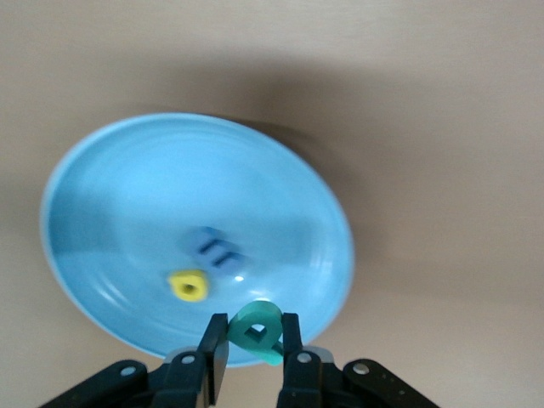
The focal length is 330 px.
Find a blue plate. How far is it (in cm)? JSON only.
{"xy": [128, 195], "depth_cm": 21.4}
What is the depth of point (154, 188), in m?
0.21
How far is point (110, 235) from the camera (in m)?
0.23
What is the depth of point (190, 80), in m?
0.18
